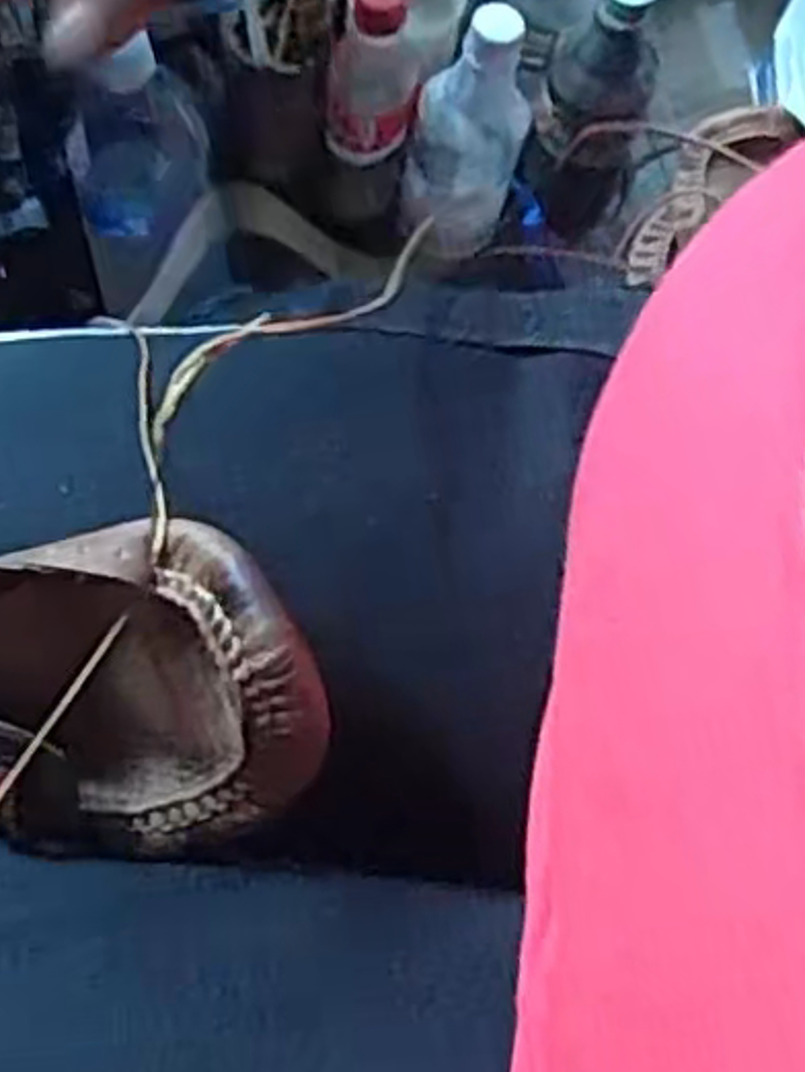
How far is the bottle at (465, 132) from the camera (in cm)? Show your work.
Edges: (502, 3), (438, 259)
True size ~ 16.3 cm
Apparent size = sqrt((502 - 438)**2 + (259 - 3)**2) = 264 px
Focal length ~ 1260 px
Distance = focal length * true size / apparent size = 1260 * 16.3 / 264 = 77.8 cm
